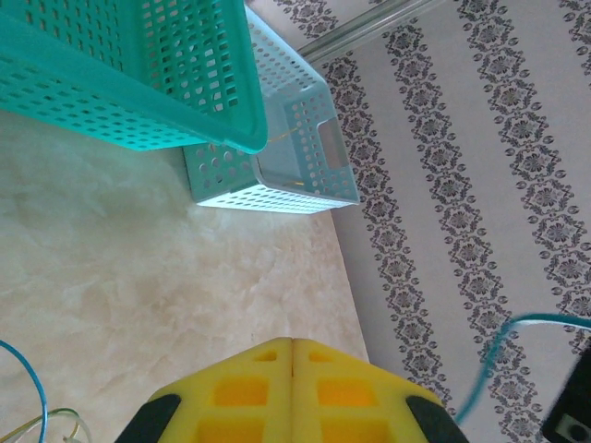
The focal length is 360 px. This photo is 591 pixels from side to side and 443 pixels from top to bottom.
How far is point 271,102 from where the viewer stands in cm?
56.7

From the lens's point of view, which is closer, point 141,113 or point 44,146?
point 141,113

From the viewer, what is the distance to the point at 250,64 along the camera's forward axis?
294 mm

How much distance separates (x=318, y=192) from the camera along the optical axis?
22.58 inches

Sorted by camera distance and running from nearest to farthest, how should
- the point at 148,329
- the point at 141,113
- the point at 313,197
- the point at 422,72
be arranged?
the point at 141,113 < the point at 148,329 < the point at 313,197 < the point at 422,72

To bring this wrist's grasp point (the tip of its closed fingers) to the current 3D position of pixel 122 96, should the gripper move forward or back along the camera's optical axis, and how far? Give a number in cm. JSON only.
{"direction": "forward", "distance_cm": 7.4}

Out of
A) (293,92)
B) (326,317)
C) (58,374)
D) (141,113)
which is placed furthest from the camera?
(293,92)

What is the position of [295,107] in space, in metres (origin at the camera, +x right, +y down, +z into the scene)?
(0.011, -0.191, 0.592)

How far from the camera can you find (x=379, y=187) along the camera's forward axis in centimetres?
71.3

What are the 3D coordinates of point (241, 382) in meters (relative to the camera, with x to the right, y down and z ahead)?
(-0.009, 0.031, 0.072)

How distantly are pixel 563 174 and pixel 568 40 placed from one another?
0.704 ft

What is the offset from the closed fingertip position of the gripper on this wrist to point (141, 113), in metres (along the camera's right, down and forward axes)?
(-0.075, -0.090, 0.087)

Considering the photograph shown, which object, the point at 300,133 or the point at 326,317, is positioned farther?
the point at 300,133

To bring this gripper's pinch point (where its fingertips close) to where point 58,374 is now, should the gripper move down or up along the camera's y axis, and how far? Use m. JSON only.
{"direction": "down", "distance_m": 0.052}

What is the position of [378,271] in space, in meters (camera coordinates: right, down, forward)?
(0.174, 0.092, 0.711)

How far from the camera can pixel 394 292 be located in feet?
2.282

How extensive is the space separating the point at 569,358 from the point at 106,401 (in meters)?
0.660

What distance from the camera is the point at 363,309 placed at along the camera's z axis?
0.721 metres

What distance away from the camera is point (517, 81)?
0.605 metres

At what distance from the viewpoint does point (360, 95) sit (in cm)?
73.3

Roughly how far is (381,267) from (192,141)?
1.724 feet

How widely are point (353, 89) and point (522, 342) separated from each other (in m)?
0.556

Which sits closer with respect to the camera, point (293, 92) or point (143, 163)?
point (143, 163)

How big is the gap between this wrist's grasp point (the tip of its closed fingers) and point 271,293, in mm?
335

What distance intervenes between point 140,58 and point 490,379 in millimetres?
699

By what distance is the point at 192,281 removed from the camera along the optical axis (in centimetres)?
32.0

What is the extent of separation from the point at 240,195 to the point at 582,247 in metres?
0.555
